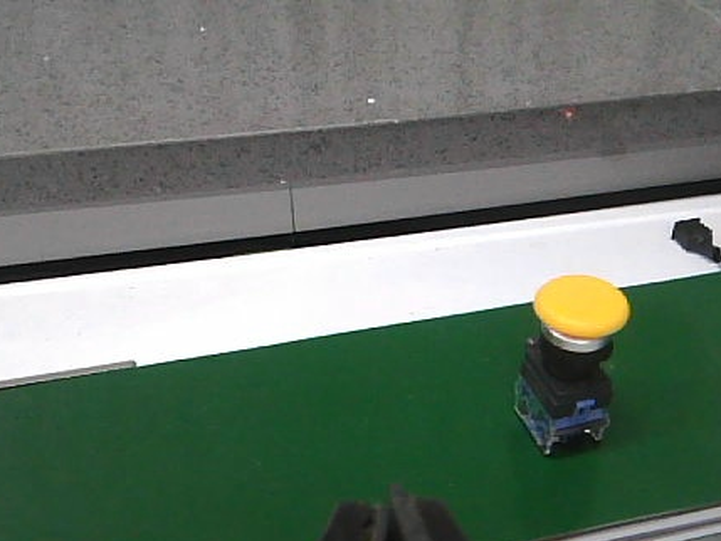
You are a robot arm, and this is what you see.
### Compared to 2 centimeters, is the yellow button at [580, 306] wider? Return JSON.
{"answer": true}

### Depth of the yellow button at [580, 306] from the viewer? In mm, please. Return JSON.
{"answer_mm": 329}

